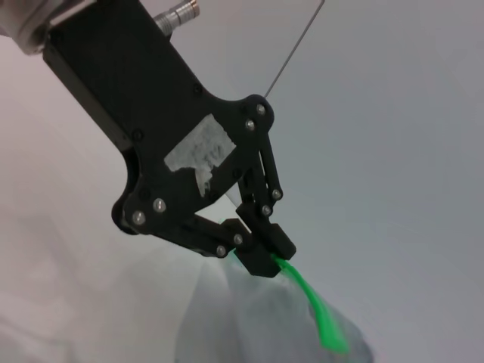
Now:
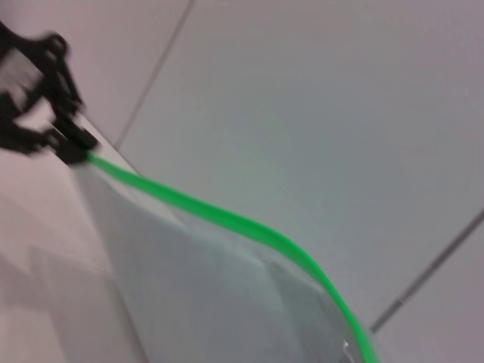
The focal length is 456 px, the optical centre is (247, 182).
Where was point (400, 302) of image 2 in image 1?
out of view
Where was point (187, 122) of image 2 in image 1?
[289, 158]
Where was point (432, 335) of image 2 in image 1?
out of view
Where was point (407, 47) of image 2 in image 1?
out of view
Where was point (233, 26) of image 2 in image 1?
[346, 64]
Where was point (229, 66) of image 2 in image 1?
[340, 103]
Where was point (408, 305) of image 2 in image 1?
out of view
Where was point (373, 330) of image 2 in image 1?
out of view
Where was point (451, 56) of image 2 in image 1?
out of view
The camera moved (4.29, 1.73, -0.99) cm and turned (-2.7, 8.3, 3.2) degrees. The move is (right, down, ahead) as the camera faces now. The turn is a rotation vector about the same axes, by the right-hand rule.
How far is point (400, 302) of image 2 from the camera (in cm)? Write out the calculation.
Match in image 1: out of view, so can't triangulate
Estimated depth ≈ 42.2 cm
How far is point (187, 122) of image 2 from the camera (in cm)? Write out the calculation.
Match in image 1: (289, 158)
Lens distortion: small
With the camera's turn undone = (289, 158) rotated by (2.7, -8.3, -3.2) degrees = (221, 136)
Disparity in x = 221 - 187 = 34 px
Pixels from centre = 221 - 247 = -26 px
Depth = (focal length × move right - pixels from centre × move ahead) / disparity = (456 × 4.29 - (-26) × (-0.99)) / 34 = (1956.24 - 25.74) / 34 = 1930.5 / 34 = 56.8 cm
